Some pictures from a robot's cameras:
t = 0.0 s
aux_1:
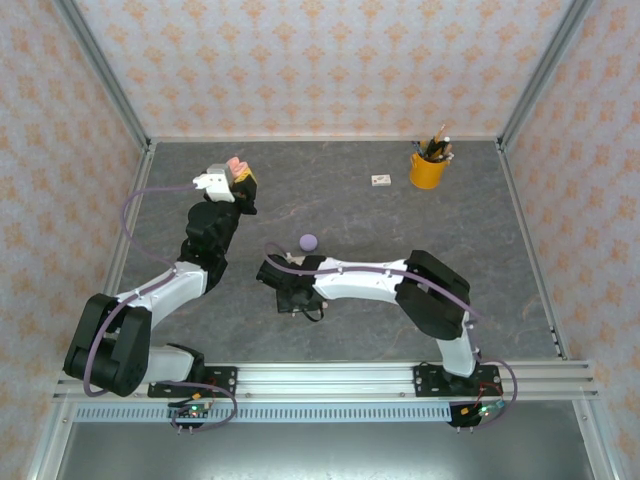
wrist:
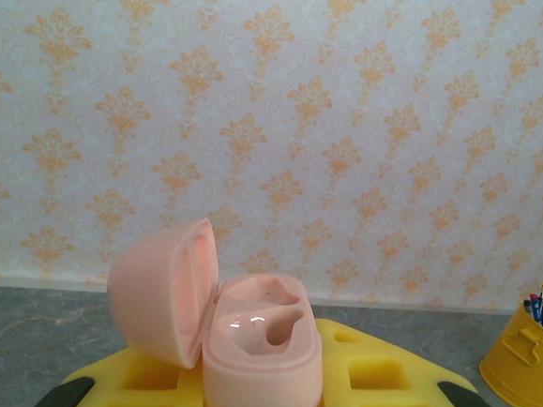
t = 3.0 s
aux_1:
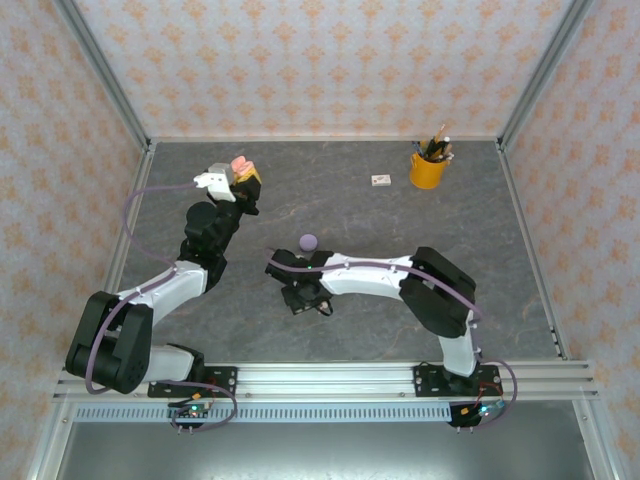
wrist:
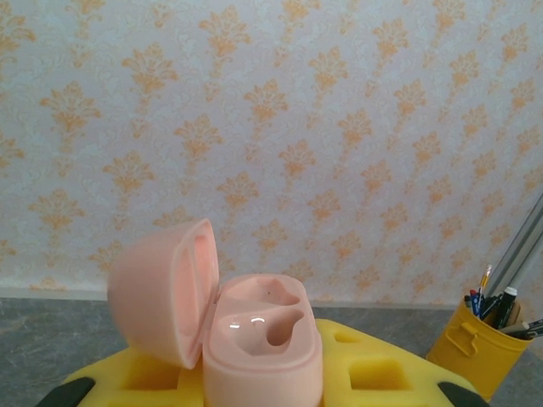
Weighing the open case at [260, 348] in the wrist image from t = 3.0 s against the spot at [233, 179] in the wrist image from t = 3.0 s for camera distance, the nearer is the open case at [260, 348] in the wrist image from t = 3.0 s.
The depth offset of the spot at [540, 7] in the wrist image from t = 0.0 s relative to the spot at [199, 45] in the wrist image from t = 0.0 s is 85 mm.
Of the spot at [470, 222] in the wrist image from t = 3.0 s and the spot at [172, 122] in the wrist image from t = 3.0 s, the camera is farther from the spot at [470, 222] in the wrist image from t = 3.0 s.
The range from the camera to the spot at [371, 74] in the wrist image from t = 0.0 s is 472 mm.
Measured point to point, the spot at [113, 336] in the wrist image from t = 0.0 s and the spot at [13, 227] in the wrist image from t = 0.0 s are 185 mm apart.
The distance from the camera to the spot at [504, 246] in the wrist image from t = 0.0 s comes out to 672 mm.
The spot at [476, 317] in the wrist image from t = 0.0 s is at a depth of 662 mm.
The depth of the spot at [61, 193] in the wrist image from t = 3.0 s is 424 mm.
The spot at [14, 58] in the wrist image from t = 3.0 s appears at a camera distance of 355 mm.
